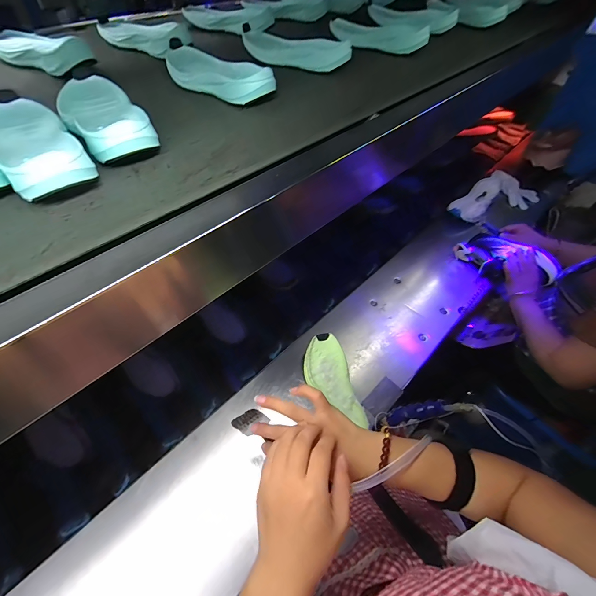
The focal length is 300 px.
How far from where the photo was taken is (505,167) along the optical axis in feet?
3.687

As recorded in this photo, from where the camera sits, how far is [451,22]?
772 mm

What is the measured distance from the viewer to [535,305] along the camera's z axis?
77.8 centimetres

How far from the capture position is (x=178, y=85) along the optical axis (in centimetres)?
51.3

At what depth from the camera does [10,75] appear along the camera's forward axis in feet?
1.737

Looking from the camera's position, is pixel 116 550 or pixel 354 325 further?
pixel 354 325

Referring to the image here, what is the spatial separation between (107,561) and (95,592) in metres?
0.035

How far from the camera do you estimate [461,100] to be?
97.0 cm

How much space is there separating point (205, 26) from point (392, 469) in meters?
0.978

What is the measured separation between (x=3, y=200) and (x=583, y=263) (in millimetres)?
989

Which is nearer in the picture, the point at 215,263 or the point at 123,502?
the point at 123,502

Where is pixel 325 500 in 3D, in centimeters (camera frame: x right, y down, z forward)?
(2.3, 17.0, 25.6)

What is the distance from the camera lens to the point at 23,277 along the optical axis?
0.259 m

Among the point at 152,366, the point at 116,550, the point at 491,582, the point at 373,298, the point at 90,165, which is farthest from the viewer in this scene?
the point at 373,298

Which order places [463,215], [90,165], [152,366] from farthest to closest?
1. [463,215]
2. [152,366]
3. [90,165]

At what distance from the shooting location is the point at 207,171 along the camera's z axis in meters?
0.360

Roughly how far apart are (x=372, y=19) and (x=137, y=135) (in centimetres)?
85.5

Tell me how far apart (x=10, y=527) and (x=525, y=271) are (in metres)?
1.196

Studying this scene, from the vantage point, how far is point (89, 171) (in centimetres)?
33.3

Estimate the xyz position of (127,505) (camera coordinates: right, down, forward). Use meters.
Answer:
(-0.280, 0.341, 0.501)

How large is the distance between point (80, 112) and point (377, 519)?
2.284 feet

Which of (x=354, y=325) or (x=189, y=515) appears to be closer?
(x=189, y=515)

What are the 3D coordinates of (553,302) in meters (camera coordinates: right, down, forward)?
(0.610, 0.011, 0.726)
